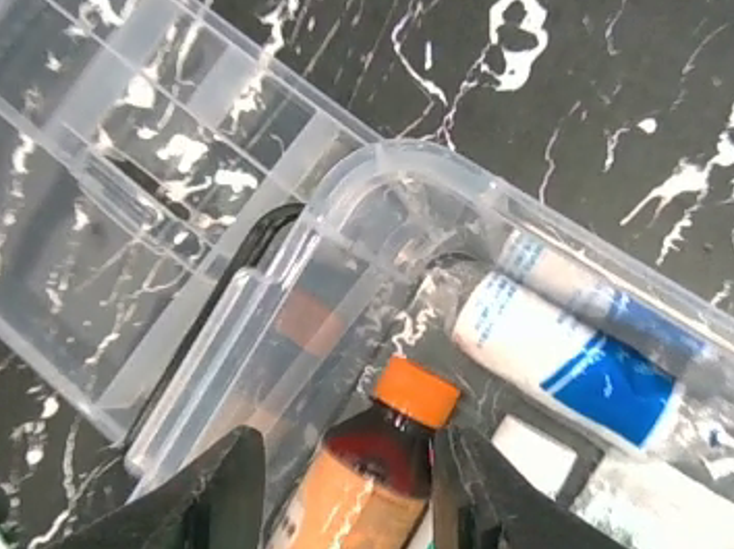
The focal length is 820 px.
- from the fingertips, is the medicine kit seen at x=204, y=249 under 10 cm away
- No.
